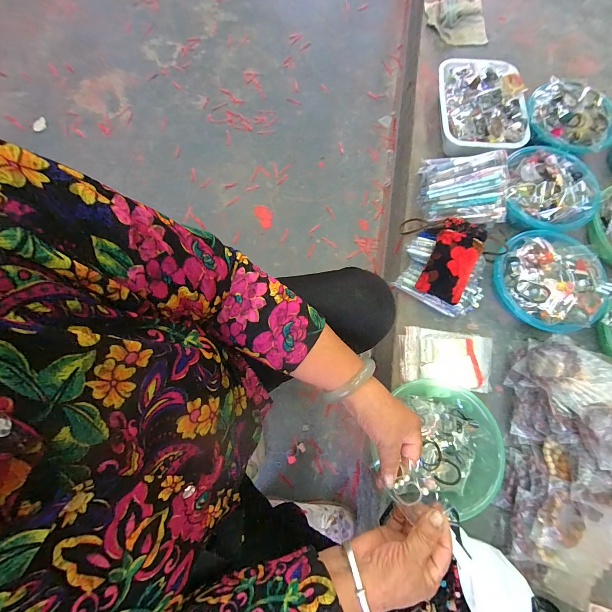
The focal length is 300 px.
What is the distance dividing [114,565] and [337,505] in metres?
0.652

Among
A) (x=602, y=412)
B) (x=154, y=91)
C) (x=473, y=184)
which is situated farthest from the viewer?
(x=154, y=91)

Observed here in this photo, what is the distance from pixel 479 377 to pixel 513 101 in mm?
697

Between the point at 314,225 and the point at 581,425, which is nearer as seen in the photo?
the point at 581,425

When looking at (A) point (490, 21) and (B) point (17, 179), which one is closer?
(B) point (17, 179)

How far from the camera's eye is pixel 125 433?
208mm

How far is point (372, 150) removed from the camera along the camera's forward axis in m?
1.058

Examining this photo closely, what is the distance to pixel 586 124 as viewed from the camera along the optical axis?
0.730 metres

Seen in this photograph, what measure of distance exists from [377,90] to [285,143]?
0.411m

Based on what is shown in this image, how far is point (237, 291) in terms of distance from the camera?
1.127 ft

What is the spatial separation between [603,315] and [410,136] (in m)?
0.641

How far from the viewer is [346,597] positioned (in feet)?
0.939

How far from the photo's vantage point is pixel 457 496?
56.2 centimetres

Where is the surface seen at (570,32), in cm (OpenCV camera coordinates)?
(83.3, -86.3, 95.3)

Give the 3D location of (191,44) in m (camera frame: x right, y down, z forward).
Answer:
(-0.472, -1.074, 1.241)

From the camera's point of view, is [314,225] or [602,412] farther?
[314,225]

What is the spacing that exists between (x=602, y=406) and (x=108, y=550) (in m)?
0.738

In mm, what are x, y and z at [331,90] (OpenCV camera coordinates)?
(95, -805, 1129)

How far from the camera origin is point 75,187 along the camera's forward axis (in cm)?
19.8

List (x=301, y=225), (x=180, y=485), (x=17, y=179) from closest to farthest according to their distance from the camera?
1. (x=17, y=179)
2. (x=180, y=485)
3. (x=301, y=225)

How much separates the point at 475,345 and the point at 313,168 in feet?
2.486

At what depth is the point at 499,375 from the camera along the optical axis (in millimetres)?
652

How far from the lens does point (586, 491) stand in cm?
49.8
